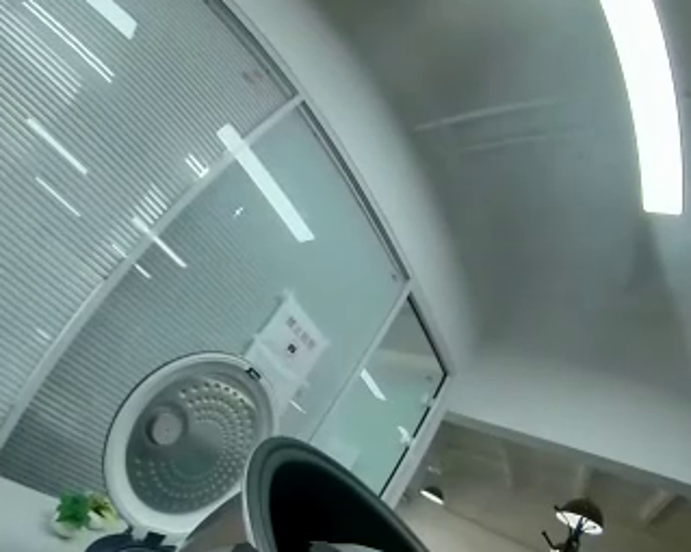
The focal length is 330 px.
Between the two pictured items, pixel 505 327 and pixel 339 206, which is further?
pixel 505 327

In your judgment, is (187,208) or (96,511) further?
(187,208)

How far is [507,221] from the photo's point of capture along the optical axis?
222.9 cm

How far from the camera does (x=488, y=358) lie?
253.3 cm

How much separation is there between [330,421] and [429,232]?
129.2 centimetres

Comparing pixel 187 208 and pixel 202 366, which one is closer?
pixel 202 366

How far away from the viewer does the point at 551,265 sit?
223.7cm

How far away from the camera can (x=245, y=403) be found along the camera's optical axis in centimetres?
42.4

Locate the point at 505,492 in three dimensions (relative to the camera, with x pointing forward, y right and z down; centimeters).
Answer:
(410.6, 259.1, 303.9)

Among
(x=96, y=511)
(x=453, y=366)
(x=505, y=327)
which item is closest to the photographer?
(x=96, y=511)

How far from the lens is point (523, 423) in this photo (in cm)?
199.0

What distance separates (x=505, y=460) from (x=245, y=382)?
476.4 cm

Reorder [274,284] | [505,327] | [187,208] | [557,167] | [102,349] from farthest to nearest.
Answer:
[505,327]
[557,167]
[274,284]
[187,208]
[102,349]

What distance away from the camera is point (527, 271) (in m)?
2.393

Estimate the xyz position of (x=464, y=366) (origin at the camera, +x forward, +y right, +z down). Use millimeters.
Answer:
(2485, 945, 664)

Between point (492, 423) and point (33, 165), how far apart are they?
268.9 cm

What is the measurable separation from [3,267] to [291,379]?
1103mm

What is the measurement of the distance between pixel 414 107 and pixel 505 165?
610mm

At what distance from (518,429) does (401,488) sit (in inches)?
34.99

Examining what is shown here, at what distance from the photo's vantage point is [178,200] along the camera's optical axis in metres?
1.025

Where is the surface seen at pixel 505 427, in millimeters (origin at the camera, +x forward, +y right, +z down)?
(2010, 1128, 949)

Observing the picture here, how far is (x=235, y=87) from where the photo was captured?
1210 millimetres

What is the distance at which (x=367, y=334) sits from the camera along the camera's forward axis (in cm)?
168.5
